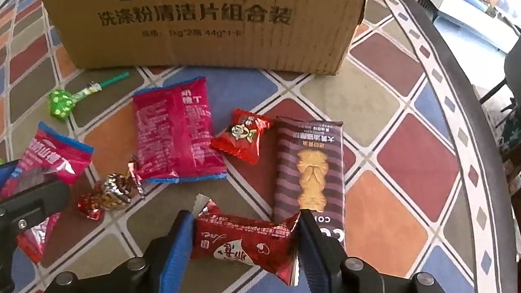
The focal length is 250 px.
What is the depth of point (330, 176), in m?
0.142
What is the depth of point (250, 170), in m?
0.154
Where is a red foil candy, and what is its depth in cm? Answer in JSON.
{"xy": [227, 237], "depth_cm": 10.9}
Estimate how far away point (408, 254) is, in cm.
12.6
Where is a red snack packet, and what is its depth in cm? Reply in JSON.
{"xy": [241, 137], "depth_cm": 14.6}
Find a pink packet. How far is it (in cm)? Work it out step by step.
Pixel: (173, 117)
Edges: (137, 144), (212, 127)
Apparent size = √((212 − 137)² + (144 − 127)²) = 77 px
Physical size ≈ 4.8 cm
Depth = focal length × physical size ÷ apparent size = 250 × 4.8 ÷ 77 = 15.6 cm
